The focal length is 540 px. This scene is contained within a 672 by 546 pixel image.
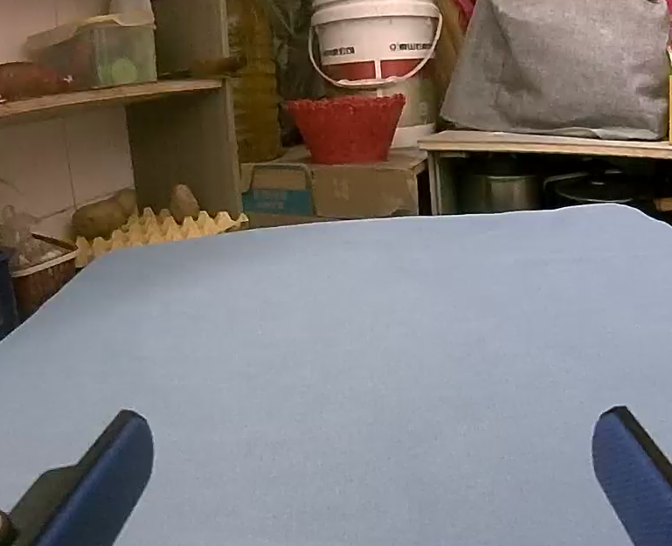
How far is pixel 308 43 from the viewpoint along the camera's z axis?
4.058 feet

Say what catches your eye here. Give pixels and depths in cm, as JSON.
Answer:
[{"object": "blue cloth", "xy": [369, 344], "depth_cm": 38.7}]

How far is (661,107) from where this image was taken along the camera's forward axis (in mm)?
863

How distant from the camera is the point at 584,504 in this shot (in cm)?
21.3

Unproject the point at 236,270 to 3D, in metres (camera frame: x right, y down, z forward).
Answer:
(-0.105, -0.002, 0.564)

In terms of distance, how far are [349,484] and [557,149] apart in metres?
0.806

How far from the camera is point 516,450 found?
0.259 m

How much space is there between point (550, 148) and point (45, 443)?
2.892ft

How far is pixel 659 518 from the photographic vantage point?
0.075 m

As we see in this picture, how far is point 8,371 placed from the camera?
387mm

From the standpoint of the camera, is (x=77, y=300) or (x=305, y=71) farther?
(x=305, y=71)

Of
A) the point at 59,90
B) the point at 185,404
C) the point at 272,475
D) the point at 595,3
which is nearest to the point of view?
the point at 272,475

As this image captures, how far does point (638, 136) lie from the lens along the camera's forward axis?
90.1 cm

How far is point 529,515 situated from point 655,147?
2.796ft

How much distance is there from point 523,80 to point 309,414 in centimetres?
93.9

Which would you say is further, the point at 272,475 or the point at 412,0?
the point at 412,0

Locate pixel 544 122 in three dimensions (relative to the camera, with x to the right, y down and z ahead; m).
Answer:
(0.426, -0.307, 1.015)

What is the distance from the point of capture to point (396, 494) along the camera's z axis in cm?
24.1
